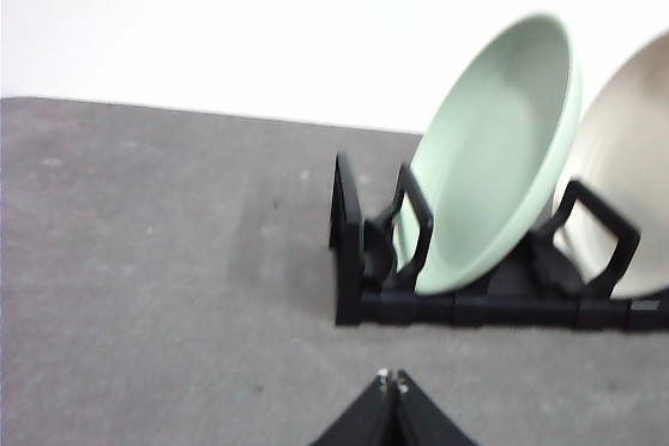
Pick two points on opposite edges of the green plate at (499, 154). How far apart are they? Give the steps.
Real size ~ 18.2 cm
Edge pixels: (417, 286), (564, 29)
Size in the image = sqrt((564 - 417)**2 + (286 - 29)**2) = 296 px
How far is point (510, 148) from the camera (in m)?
0.376
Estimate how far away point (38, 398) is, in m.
0.274
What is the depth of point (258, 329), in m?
0.345
